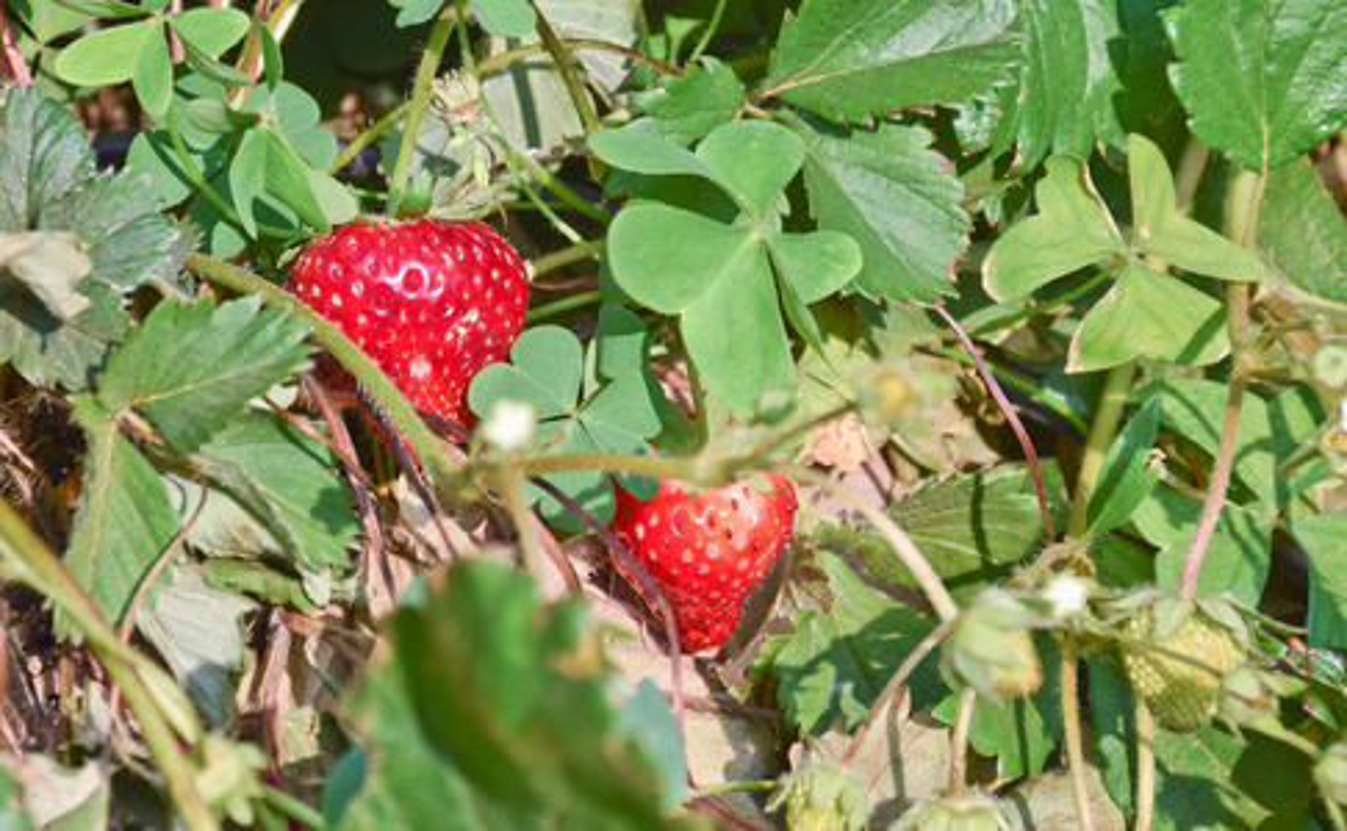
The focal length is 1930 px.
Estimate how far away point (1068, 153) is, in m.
0.297
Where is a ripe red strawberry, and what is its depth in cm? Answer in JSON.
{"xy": [419, 300], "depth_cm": 27.5}
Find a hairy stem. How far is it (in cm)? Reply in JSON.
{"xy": [1240, 375], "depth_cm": 28.6}
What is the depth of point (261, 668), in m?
0.272
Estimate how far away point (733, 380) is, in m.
0.266
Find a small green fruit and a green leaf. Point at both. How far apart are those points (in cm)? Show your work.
Small green fruit: at (1179, 666), depth ≈ 26.1 cm
Green leaf: at (115, 516), depth ≈ 24.5 cm
Gap in the image plane ≈ 14.0 cm
Depth gap = 26.1 − 24.5 = 1.6 cm
Total distance = √(gap in the image plane² + depth gap²) = √(14.0² + 1.6²) = 14.1 cm
